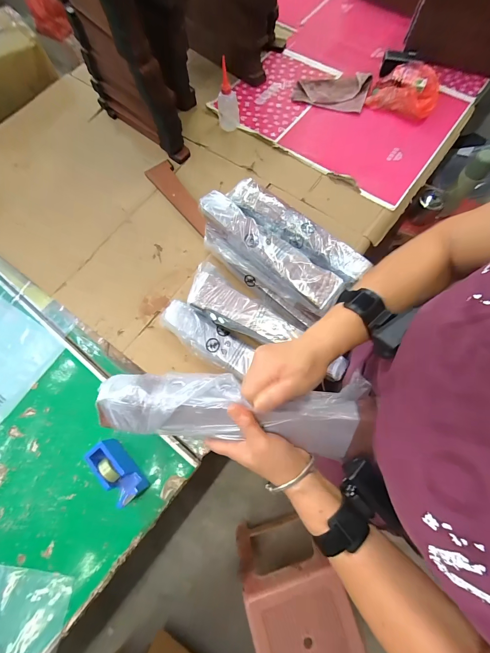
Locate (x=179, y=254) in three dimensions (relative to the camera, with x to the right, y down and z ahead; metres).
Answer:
(-0.180, -0.199, 0.779)

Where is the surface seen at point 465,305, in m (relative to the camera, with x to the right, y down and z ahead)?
(0.188, -0.018, 0.239)

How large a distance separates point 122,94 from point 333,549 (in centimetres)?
110.8

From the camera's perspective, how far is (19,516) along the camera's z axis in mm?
597

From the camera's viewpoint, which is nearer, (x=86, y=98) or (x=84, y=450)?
(x=84, y=450)

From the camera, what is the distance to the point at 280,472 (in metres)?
0.316

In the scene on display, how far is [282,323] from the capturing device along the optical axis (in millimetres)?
606

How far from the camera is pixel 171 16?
65.6 cm

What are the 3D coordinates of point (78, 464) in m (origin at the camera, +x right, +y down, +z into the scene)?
(-0.370, 0.308, 0.625)

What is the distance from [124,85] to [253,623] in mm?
1423

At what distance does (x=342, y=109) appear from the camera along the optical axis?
909 millimetres

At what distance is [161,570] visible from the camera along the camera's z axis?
1.082 metres

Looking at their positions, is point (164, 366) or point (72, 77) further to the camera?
point (72, 77)

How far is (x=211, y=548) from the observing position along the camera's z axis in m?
1.113

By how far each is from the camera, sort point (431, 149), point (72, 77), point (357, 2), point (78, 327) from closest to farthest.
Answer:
point (78, 327), point (431, 149), point (72, 77), point (357, 2)

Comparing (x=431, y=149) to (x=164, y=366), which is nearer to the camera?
(x=164, y=366)

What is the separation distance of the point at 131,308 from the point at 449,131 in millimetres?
1109

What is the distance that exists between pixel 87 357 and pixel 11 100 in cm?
96.1

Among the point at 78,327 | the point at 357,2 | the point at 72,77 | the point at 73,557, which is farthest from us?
the point at 357,2

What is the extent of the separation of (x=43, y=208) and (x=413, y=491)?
1.085 m

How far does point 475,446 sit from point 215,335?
513mm

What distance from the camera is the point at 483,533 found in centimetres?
17.8

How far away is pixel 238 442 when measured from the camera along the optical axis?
0.348 meters
